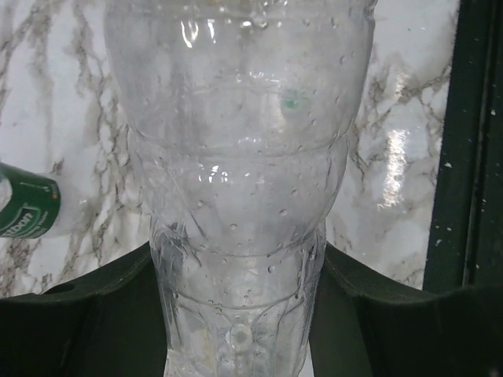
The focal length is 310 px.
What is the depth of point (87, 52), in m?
0.354
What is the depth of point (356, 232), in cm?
27.5
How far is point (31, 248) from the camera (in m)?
0.324
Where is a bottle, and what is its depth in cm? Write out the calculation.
Position in the image: (41, 204)
Edges: (45, 174), (45, 236)
Size in pixels = 236 - 174 = 62 px
Actual size ≈ 5.4 cm
Depth = focal length · actual size / size in pixels = 310 · 5.4 / 62 = 27.0 cm
